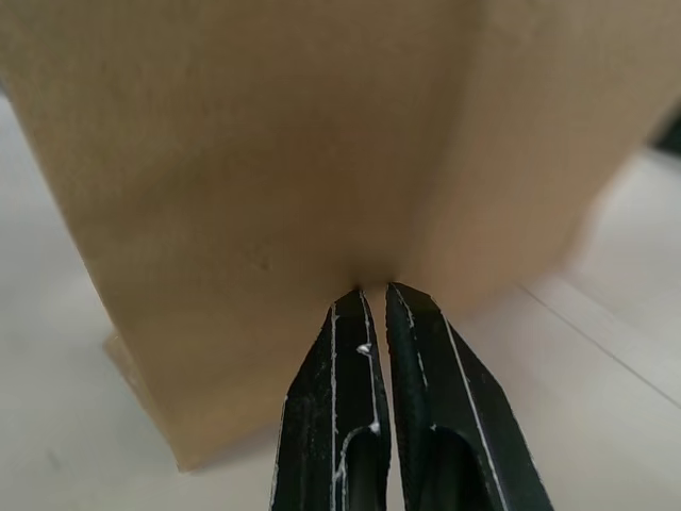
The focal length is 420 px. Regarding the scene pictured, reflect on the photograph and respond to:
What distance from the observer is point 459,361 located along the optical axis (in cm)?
6.8

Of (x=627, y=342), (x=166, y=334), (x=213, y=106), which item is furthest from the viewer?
(x=627, y=342)

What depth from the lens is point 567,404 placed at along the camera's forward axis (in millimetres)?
155

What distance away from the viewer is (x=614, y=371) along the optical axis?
167 mm

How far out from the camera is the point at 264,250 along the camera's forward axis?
0.261 ft

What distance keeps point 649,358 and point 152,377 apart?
190 mm

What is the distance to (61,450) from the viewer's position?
13.6cm

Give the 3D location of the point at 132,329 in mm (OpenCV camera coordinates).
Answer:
(-38, 14, 79)

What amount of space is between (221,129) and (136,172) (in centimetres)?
1.4

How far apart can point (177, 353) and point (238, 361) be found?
0.015 metres

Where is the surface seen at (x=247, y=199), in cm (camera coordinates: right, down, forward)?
(-1.5, -0.9, 7.1)

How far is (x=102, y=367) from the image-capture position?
156 mm

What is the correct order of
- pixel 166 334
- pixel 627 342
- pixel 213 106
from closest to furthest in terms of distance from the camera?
pixel 213 106
pixel 166 334
pixel 627 342

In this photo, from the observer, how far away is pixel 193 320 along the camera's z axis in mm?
83

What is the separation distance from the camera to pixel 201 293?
3.12 inches

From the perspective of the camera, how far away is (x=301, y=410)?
6.3cm

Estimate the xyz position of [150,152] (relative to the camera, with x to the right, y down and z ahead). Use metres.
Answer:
(-0.027, -0.015, 0.061)

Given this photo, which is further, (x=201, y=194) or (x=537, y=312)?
(x=537, y=312)

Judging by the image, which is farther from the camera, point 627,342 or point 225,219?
point 627,342

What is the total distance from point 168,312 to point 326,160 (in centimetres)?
4.1

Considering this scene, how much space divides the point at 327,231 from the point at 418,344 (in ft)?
0.091

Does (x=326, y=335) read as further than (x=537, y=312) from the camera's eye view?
No

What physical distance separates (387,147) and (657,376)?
16.7 centimetres
